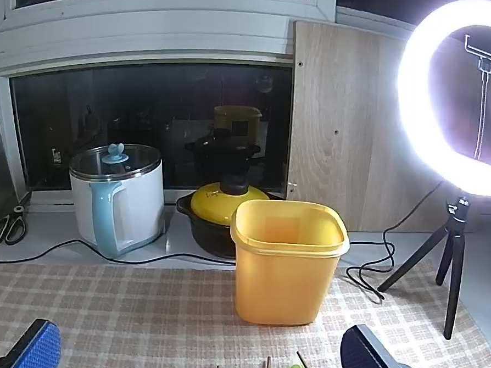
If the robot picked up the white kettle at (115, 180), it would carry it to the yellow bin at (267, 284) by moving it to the right in the frame.
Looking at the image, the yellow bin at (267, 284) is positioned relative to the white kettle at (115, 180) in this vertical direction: down.
